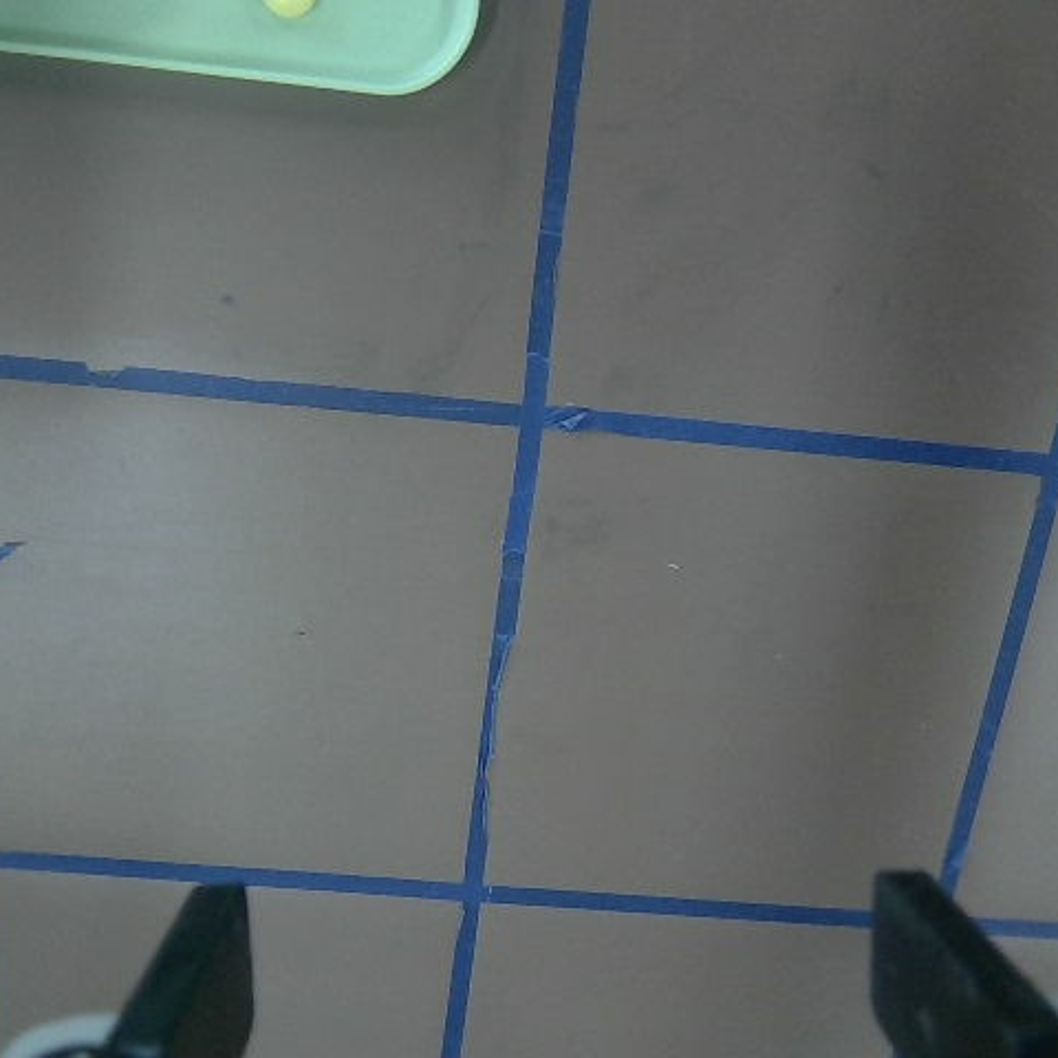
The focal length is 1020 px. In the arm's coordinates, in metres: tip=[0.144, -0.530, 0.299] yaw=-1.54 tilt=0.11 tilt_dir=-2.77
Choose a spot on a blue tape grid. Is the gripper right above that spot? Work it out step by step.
Blue tape grid: at (1054, 468)
Where the gripper would land: (485, 525)
Offset right in the picture ≈ 0.255 m
Offset up in the picture ≈ 0.018 m
Picture right, in the arm's axes = (cos(yaw), sin(yaw)) = (cos(-1.54), sin(-1.54)) = (0.031, -1.000)
Picture up, in the arm's axes = (-sin(yaw), cos(yaw)) = (1.000, 0.031)
Move = offset right × picture right + offset up × picture up = 0.255 × (0.031, -1.000) + 0.018 × (1.000, 0.031) = (0.026, -0.254) m
New position = tip + move = (0.144, -0.530) + (0.026, -0.254) = (0.170, -0.784) m
Length of the move = √(0.026² + (-0.254)²) = 0.255 m
Lined up (within 0.02 m)? 0.255 ≥ 0.02, so no
